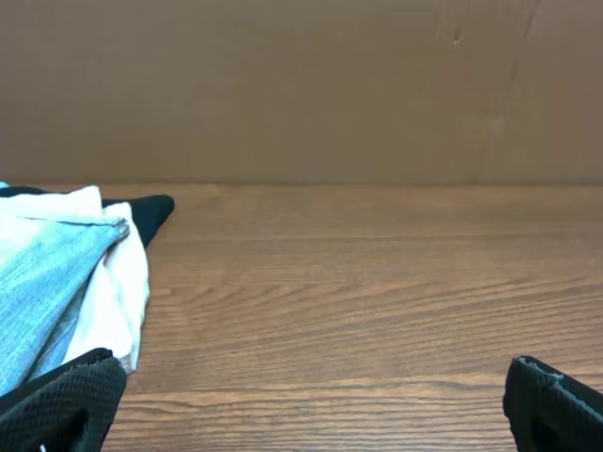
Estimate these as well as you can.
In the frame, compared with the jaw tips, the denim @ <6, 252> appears higher.
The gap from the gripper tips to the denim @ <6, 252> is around 0.326 m.
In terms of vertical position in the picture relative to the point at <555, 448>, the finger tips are further up.
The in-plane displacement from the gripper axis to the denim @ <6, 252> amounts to 0.240 m left and 0.085 m down.
